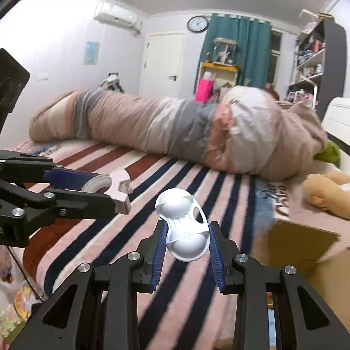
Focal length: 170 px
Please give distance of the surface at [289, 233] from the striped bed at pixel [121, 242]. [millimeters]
319 millimeters

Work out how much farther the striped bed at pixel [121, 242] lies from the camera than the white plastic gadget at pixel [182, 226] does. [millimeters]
211 millimeters

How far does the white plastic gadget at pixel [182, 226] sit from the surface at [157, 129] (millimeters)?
572 millimeters

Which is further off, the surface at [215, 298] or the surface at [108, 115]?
The surface at [108, 115]

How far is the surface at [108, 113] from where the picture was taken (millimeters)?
661 millimeters

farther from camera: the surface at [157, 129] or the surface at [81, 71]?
The surface at [81, 71]

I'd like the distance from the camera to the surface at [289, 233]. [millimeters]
179 millimeters

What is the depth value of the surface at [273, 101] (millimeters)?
495 millimeters

